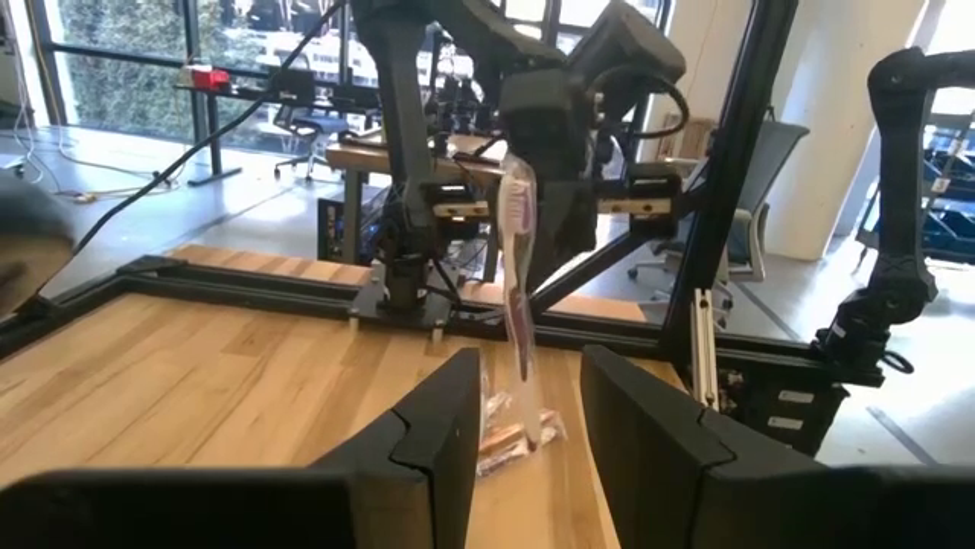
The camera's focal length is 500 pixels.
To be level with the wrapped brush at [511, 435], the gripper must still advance 0.289 m.
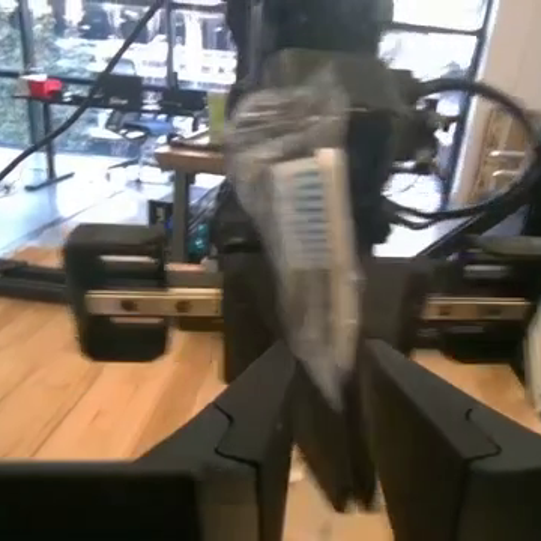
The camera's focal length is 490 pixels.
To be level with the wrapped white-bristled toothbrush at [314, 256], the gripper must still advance 0.011 m.
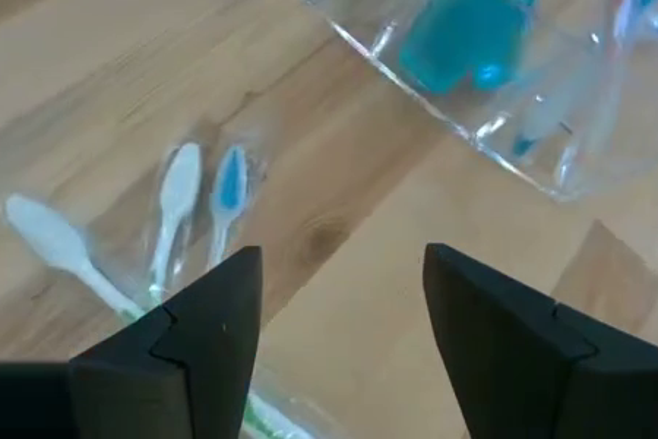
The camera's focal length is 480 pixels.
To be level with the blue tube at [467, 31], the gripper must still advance 0.132 m.
